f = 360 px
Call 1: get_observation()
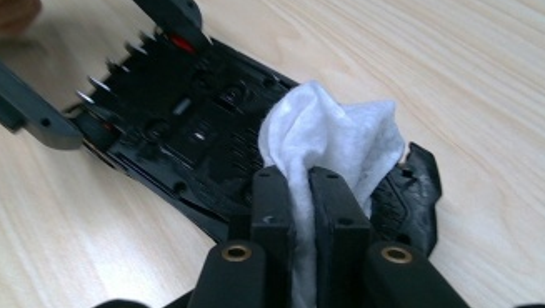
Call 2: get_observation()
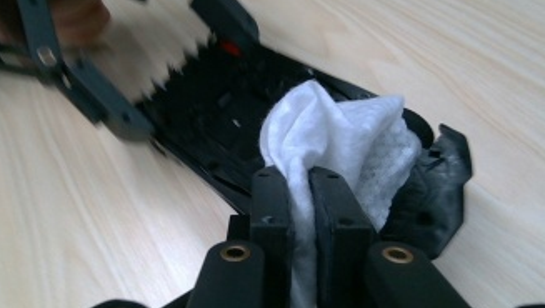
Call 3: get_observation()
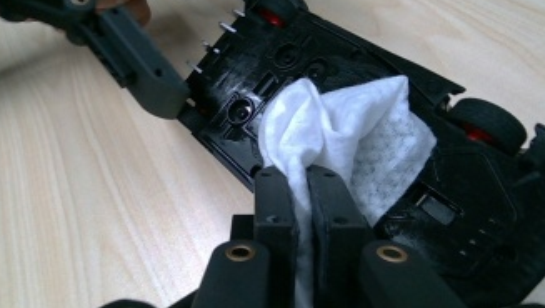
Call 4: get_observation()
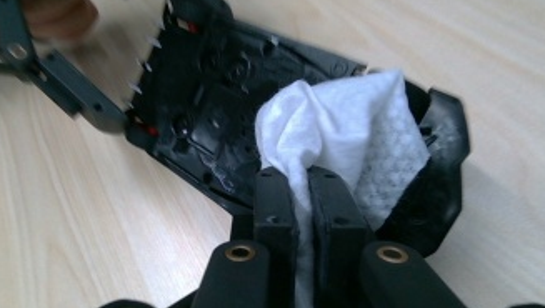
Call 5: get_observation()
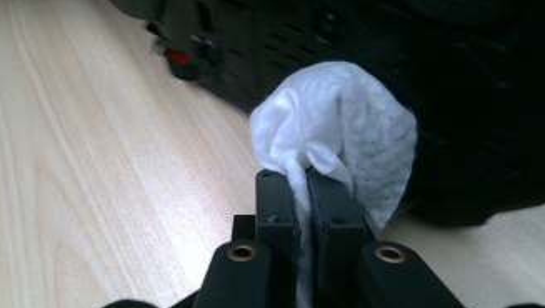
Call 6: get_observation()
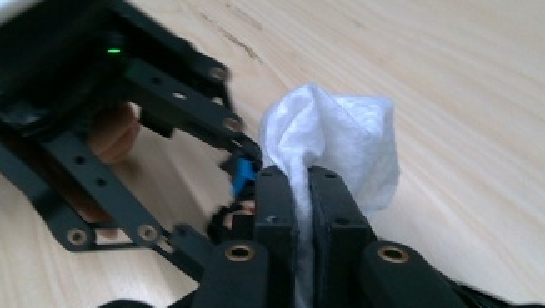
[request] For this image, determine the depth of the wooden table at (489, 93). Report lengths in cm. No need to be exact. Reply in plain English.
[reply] The range from the camera to the wooden table at (489, 93) is 22 cm.
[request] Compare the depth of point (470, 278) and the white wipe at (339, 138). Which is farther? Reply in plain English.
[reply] From the camera's viewpoint, the farther of point (470, 278) and the white wipe at (339, 138) is point (470, 278).
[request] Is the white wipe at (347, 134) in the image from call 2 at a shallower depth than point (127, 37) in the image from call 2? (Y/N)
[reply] Y
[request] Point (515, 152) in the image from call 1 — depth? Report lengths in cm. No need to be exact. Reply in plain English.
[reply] Looking through the camera, point (515, 152) in the image from call 1 is about 16 cm away.
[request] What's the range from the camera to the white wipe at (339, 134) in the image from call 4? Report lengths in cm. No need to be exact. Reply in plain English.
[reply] The white wipe at (339, 134) in the image from call 4 appears at a camera distance of 9 cm.
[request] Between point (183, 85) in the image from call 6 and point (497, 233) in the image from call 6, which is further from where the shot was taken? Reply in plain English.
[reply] When point (497, 233) in the image from call 6 and point (183, 85) in the image from call 6 are compared by camera distance, the farther is point (497, 233) in the image from call 6.
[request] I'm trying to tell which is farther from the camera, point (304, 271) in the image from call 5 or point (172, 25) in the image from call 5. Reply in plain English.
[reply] Depth comparison of point (304, 271) in the image from call 5 and point (172, 25) in the image from call 5: the farther is point (172, 25) in the image from call 5.
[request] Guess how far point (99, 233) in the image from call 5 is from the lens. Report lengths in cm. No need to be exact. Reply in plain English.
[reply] As far as I can tell, point (99, 233) in the image from call 5 is 13 cm from the camera.
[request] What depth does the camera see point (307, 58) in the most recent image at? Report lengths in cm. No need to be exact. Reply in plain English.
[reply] The camera depth at point (307, 58) in the most recent image is 27 cm.
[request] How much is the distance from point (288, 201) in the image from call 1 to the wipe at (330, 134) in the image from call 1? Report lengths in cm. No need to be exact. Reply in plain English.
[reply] Measured in 3D, the distance from point (288, 201) in the image from call 1 to the wipe at (330, 134) in the image from call 1 is 3 cm.
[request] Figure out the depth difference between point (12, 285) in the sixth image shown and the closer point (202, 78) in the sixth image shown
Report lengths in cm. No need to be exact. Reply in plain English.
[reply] The depth of point (12, 285) in the sixth image shown minus the depth of point (202, 78) in the sixth image shown comes out to 4 cm.
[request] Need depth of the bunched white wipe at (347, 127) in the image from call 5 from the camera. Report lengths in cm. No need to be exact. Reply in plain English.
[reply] From the lens, the bunched white wipe at (347, 127) in the image from call 5 is about 8 cm away.
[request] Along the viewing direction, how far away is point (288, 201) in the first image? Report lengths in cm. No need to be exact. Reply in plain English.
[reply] Point (288, 201) in the first image appears at a camera distance of 8 cm.
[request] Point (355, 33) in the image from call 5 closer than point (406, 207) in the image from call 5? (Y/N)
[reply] Y
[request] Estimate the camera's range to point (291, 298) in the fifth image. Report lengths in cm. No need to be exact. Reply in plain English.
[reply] The depth of point (291, 298) in the fifth image is 7 cm.
